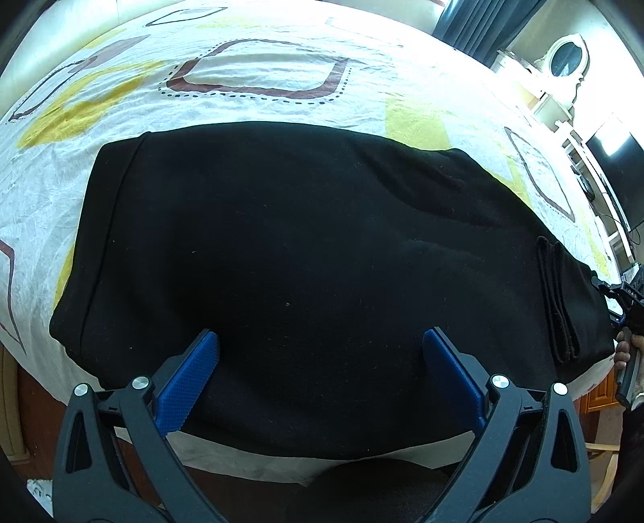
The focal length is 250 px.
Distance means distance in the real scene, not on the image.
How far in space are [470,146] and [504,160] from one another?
9.0 cm

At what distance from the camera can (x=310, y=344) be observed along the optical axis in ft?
0.350

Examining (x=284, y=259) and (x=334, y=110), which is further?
(x=334, y=110)

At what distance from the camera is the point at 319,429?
3.74 inches

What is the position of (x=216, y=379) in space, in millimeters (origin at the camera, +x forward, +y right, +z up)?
(95, -47, -54)

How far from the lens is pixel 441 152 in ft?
0.622

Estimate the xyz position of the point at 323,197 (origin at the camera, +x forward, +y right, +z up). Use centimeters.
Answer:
(13.1, 0.1, 3.4)

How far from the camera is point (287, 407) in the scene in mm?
97

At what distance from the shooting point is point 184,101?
0.584 ft

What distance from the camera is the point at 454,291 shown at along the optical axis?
13.5 centimetres

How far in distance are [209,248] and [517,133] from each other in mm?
656

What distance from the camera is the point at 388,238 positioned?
0.136 meters

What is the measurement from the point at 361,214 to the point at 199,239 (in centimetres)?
8.6

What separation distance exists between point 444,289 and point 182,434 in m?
0.164

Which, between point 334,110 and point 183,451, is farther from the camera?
point 334,110

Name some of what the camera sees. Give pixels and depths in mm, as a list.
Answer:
- black pants [289, 249]: 115 mm
- bed [261, 77]: 216 mm
- white sheet [411, 80]: 313 mm

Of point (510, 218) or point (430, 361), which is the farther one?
point (510, 218)

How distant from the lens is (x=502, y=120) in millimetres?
391
